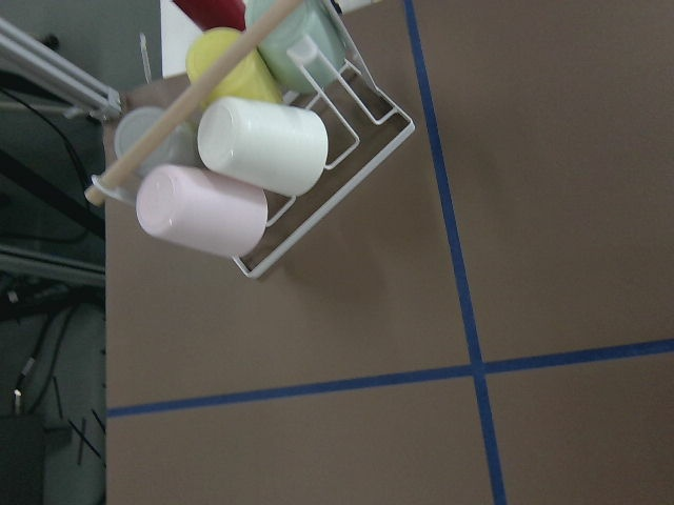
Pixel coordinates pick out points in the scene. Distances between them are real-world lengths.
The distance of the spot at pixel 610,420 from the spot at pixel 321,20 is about 379 mm.
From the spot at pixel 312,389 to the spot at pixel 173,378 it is 158 mm.
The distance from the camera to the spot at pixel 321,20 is 373 mm.
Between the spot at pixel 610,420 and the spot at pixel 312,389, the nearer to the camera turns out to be the spot at pixel 610,420.
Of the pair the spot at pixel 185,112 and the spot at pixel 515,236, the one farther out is the spot at pixel 515,236.
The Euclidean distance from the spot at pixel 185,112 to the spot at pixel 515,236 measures 287 mm.
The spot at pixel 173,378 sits 514 mm from the camera.
